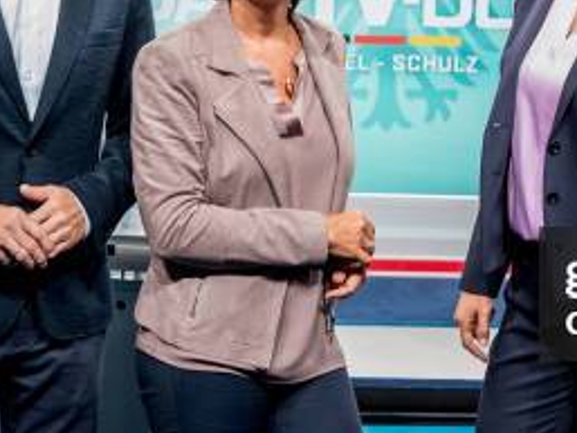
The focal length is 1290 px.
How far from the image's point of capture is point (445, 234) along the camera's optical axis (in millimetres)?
5861

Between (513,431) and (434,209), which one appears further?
(434,209)

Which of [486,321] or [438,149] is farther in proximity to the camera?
[438,149]

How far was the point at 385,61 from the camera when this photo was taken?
5.63 meters

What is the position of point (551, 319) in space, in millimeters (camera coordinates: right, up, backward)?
(406, -161, -1987)

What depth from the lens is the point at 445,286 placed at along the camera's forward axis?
630 cm

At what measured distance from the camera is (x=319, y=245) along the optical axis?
1.98 m

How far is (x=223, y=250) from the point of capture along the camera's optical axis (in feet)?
6.47

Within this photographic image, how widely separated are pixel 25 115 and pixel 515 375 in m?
0.89

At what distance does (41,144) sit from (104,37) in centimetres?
20

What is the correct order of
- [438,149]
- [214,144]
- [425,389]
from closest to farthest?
[214,144] < [425,389] < [438,149]

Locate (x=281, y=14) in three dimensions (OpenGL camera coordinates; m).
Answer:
(-0.01, 0.33, -2.11)

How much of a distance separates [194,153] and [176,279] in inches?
8.1

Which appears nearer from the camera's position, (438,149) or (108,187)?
(108,187)

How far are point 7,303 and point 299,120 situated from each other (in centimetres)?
57

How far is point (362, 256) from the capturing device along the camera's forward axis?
203cm

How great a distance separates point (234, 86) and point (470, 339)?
0.58 meters

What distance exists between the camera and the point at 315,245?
197cm

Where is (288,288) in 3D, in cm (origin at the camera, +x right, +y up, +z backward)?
(0, -11, -204)

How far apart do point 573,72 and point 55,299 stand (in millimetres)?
924

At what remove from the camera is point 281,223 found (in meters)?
1.97

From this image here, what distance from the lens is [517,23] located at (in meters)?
2.08

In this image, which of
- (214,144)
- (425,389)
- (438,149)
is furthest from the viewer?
(438,149)
